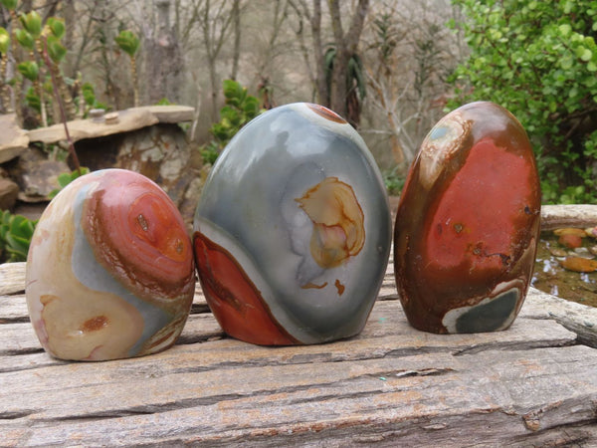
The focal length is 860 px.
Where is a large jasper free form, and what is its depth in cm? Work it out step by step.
Location: (293, 230)
Edge pixels: (283, 343), (304, 105)
Size in pixels = √((304 − 283)² + (343 − 105)²) = 239 px
Real size ≈ 12.0 cm
Distance from the camera = focal length × real size ÷ size in pixels = 860 × 12.0 ÷ 239 = 43.2 cm
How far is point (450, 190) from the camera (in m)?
0.432
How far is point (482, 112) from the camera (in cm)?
43.7
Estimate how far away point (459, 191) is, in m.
0.432
